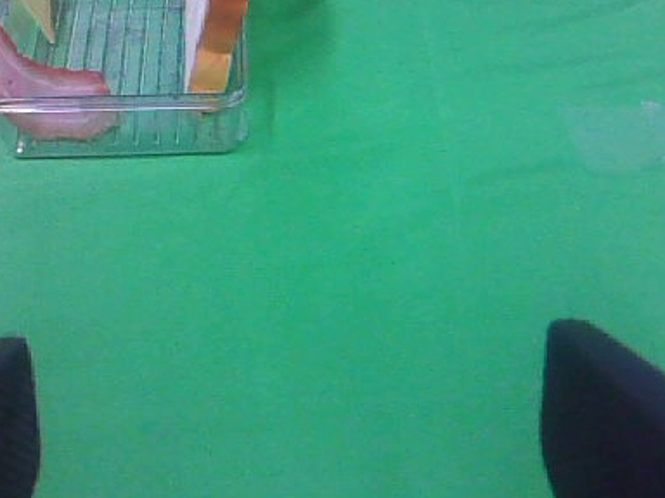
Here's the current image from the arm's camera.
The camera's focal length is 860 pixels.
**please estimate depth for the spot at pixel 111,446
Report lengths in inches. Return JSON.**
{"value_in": 14.4}

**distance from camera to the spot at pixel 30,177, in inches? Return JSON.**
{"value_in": 17.4}

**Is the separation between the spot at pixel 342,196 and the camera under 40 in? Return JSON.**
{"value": true}

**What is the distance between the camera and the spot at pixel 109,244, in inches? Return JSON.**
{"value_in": 16.6}

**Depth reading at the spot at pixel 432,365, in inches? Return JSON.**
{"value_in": 15.7}

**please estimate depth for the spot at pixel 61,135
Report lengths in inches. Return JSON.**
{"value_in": 17.7}

